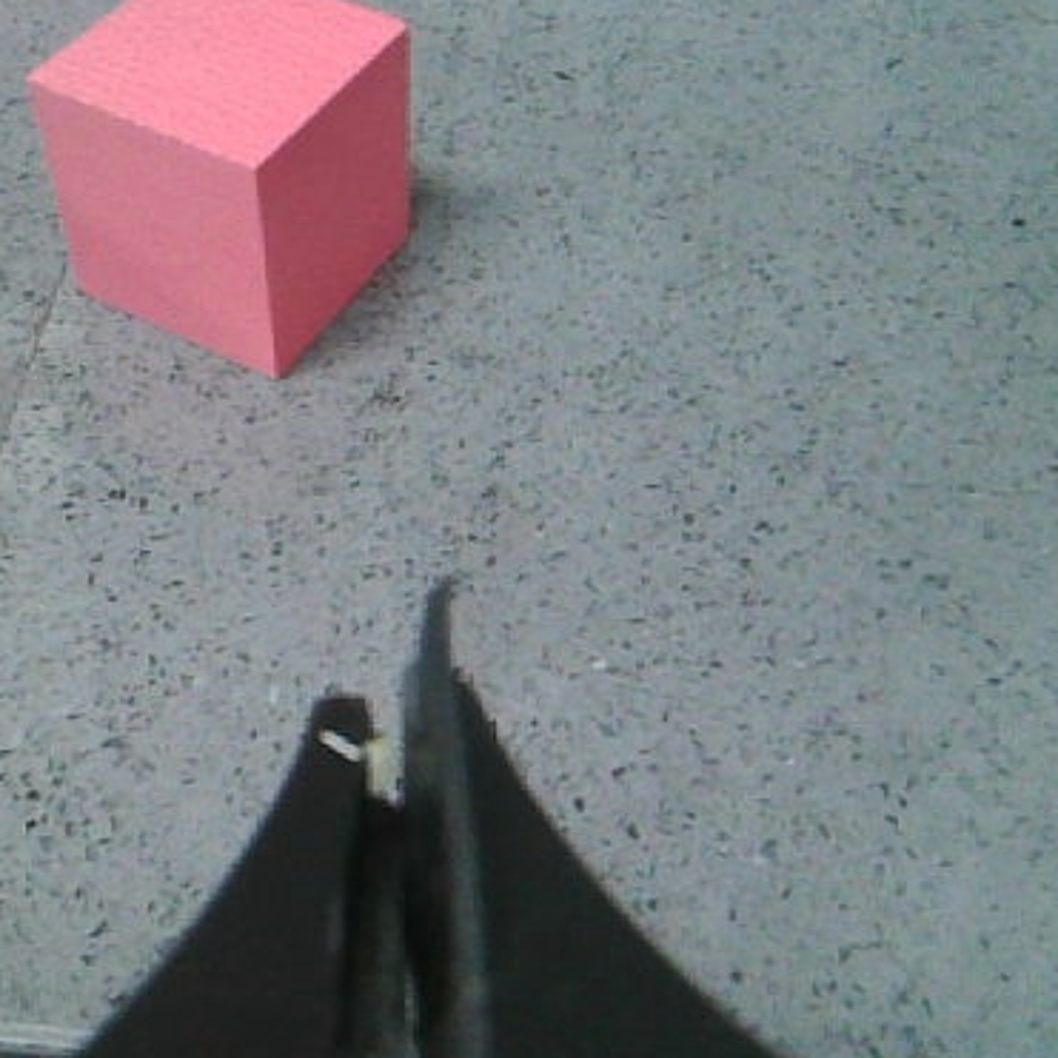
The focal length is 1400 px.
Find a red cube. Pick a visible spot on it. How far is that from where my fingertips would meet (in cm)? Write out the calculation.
Where the fingertips would meet: at (408, 799), depth ≈ 11.7 cm
Red cube: at (226, 118), depth ≈ 28.9 cm
Forward = object depth − fingertip depth = 28.9 − 11.7 = 17.2 cm
Right of the fingertips ≈ -3.3 cm
Down from the fingertips ≈ -9.3 cm
Total distance = √(forward² + right² + down²) = √(17.2² + (-3.3)² + (-9.3)²) = 19.8 cm
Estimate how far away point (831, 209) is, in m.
0.361
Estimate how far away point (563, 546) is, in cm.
29.0
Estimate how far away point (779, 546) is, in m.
0.289
